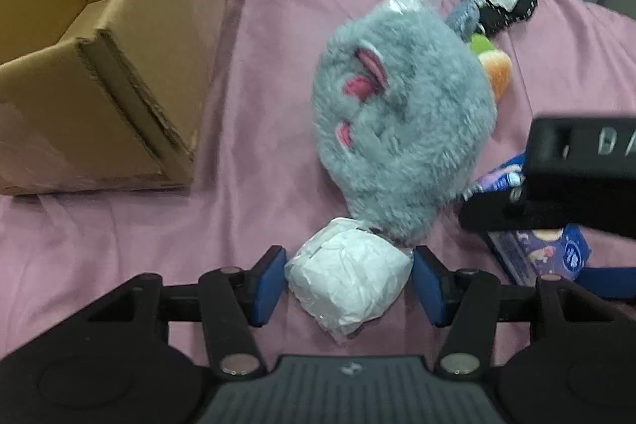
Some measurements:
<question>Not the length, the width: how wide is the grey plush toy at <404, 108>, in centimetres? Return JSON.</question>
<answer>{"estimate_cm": 7.6}</answer>
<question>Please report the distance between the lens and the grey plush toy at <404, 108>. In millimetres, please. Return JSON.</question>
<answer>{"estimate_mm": 142}</answer>
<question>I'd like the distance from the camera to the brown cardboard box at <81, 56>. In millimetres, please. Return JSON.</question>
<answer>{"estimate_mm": 86}</answer>
